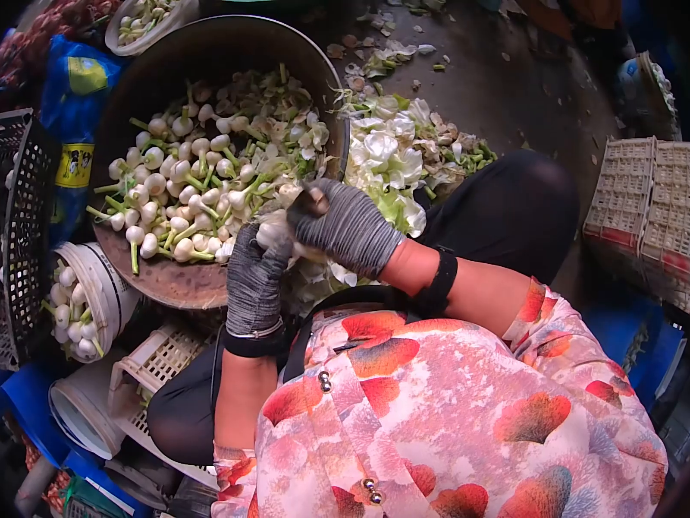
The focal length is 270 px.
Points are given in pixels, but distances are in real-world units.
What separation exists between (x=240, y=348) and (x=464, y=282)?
24.6cm

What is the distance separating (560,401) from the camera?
114 mm

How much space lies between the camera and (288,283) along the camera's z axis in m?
0.586

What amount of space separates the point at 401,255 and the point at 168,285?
1.677 feet

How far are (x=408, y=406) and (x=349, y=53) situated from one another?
2.490 feet

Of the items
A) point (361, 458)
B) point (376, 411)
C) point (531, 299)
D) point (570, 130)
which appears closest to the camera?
point (361, 458)

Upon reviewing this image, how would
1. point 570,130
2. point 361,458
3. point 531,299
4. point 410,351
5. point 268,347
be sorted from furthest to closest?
point 570,130 → point 268,347 → point 531,299 → point 410,351 → point 361,458

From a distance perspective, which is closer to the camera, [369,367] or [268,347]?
[369,367]

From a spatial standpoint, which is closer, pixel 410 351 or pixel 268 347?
pixel 410 351

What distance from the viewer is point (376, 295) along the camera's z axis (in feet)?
1.119

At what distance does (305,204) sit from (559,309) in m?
0.299

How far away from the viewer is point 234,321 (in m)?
0.262

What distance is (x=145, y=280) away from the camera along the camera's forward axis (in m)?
0.475

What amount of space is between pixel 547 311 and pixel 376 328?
19.3 cm

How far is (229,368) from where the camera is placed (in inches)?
10.54

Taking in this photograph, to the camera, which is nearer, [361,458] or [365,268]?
[361,458]

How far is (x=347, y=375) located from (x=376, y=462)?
7.7 cm

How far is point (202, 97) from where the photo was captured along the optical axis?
52.9 centimetres

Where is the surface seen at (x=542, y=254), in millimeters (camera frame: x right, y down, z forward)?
(241, -7, 258)

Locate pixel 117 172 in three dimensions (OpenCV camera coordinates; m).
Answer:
(-0.548, -0.214, 0.437)

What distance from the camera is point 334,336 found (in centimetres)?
28.7

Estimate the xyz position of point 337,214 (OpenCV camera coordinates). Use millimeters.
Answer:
(-7, -42, 253)

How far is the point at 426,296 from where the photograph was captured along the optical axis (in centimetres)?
26.4
